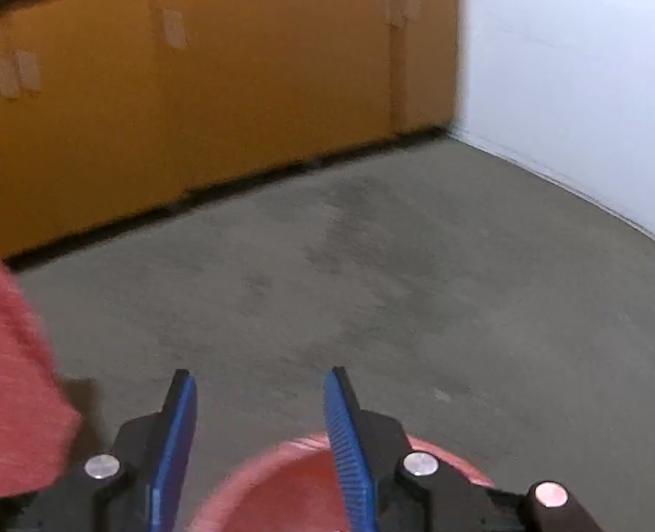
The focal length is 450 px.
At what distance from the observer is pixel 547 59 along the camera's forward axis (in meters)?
1.290

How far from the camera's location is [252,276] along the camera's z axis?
1042mm

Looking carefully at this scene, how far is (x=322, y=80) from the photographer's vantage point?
131.1 cm

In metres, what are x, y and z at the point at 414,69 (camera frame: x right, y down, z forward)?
(0.333, -0.705, 1.481)

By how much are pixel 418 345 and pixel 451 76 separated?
3.984ft

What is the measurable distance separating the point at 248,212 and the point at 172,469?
1250 mm

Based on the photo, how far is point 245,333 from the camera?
0.887 meters

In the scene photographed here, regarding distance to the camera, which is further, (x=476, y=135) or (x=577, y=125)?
(x=476, y=135)

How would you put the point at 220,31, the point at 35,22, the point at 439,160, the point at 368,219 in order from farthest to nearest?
1. the point at 439,160
2. the point at 368,219
3. the point at 220,31
4. the point at 35,22

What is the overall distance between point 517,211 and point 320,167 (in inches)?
27.25

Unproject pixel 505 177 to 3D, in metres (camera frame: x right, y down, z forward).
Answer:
(0.650, -0.313, 1.495)

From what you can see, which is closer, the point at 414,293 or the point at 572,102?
the point at 414,293

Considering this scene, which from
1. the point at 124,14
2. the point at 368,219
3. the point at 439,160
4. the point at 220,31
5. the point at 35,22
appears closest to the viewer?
the point at 35,22

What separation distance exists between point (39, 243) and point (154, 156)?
15.95 inches

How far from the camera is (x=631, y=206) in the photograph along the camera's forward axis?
1.220m

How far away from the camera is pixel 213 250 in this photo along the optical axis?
113.6 cm

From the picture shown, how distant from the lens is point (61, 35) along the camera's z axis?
81.8cm

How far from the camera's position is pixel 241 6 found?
3.435 ft

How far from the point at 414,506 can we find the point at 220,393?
0.744 metres

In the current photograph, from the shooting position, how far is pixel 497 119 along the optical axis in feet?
5.192

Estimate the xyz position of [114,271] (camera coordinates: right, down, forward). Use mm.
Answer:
(-549, 13, 1064)

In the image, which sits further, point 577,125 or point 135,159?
point 577,125

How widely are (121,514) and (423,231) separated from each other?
118.5 cm
